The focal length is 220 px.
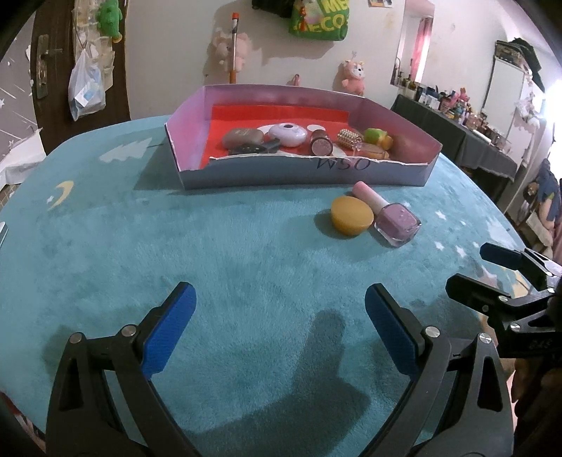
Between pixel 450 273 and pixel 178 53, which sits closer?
pixel 450 273

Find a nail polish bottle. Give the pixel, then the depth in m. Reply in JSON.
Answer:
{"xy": [395, 220], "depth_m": 0.166}

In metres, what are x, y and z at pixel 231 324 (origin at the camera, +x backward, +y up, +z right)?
(-0.113, -0.057, -0.027)

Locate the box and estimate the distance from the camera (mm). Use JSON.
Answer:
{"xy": [306, 172], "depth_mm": 200}

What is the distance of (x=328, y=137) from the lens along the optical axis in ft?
0.85

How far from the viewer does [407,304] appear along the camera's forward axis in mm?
129

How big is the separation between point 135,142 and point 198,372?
34.1cm

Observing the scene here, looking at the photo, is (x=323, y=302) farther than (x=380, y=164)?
No

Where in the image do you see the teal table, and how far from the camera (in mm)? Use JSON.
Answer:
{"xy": [176, 246], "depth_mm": 147}

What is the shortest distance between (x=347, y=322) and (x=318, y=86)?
139.9 cm

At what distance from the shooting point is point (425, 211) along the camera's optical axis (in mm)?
213

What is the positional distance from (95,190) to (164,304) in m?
0.21

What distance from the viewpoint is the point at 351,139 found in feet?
0.93

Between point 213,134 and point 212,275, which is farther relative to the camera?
point 213,134

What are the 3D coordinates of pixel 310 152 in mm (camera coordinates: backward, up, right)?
(-272, 95, 41)

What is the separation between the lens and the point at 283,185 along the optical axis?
0.701 feet

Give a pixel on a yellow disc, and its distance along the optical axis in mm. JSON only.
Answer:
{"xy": [352, 214], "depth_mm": 168}

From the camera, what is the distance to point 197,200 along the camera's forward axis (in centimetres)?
18.6

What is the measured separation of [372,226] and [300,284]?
0.304 ft

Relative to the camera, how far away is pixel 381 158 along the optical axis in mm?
256

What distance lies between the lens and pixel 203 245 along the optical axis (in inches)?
5.98
